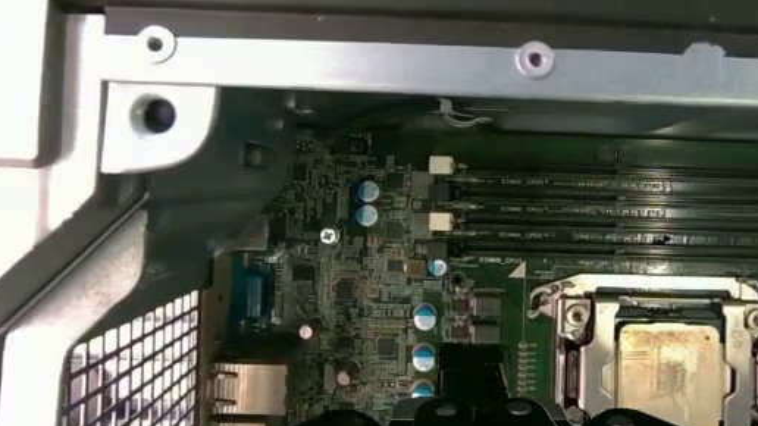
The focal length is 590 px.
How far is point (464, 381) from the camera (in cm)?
13.5
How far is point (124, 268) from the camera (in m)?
0.089
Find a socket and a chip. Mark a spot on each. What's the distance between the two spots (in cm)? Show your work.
Socket: pixel (544, 304), depth: about 22.2 cm
Chip: pixel (673, 357), depth: about 21.5 cm
Gap across the image: about 5.1 cm
Depth gap = 22.2 - 21.5 = 0.7 cm
Distance = sqrt(gap across the image^2 + depth gap^2) = sqrt(5.1^2 + 0.7^2) = 5.1 cm
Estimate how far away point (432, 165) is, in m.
0.208
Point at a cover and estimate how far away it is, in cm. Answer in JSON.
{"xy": [666, 301], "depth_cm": 22.0}
